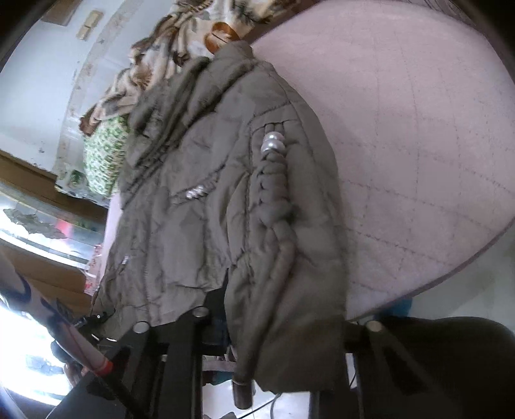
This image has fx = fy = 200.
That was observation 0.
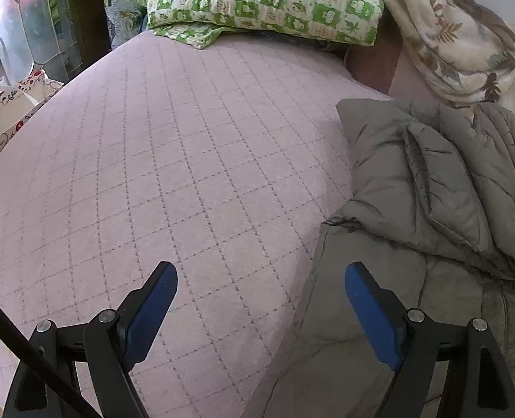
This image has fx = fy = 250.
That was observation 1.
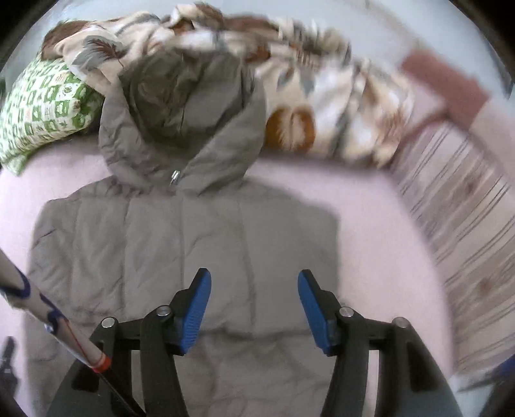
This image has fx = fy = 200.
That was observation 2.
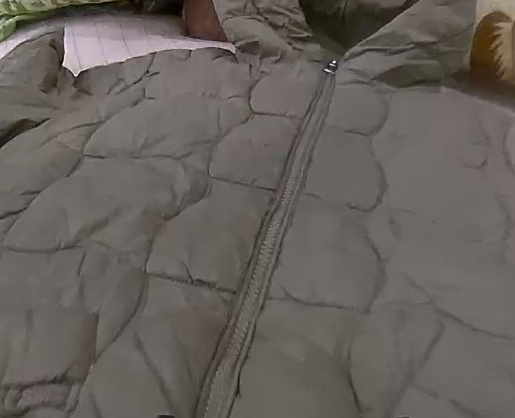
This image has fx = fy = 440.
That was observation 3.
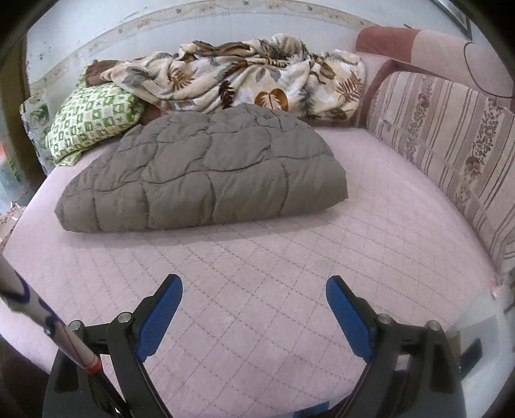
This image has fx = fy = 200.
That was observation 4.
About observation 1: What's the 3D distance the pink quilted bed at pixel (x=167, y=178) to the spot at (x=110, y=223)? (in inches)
2.9 in
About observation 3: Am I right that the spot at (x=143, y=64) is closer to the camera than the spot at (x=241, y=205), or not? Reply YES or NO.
NO
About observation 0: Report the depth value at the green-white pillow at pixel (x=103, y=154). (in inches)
25.0 in
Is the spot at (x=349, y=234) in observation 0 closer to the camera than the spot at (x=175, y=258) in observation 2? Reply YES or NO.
YES
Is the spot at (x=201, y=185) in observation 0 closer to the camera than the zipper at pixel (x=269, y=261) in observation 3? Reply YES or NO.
YES
